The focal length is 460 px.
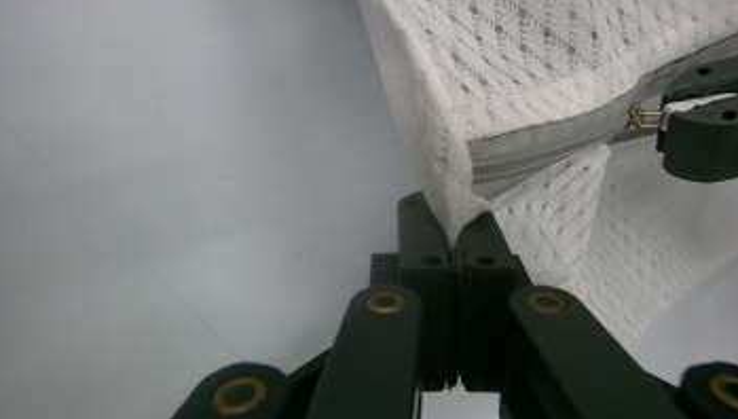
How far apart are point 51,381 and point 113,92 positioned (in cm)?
7.8

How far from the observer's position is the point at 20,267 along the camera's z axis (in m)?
0.12

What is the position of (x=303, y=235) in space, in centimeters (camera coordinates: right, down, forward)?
(-2.0, 0.8, 14.4)

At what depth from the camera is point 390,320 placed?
0.224ft

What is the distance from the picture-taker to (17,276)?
0.390ft

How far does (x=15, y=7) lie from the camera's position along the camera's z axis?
0.13 metres

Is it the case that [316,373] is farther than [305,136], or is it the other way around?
[305,136]

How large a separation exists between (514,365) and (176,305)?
0.10 m

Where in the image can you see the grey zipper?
(538, 147)

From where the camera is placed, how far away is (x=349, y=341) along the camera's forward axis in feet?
0.21

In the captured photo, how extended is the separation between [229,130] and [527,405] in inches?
4.45

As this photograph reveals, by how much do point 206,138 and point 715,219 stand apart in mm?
233

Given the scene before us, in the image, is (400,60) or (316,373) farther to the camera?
(400,60)

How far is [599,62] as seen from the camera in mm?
134

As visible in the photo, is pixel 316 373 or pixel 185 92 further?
pixel 185 92

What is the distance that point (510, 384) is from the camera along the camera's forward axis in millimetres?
73

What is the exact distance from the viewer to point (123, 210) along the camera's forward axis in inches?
5.08

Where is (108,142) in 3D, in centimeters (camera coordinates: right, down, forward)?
(-7.2, -1.9, 13.1)
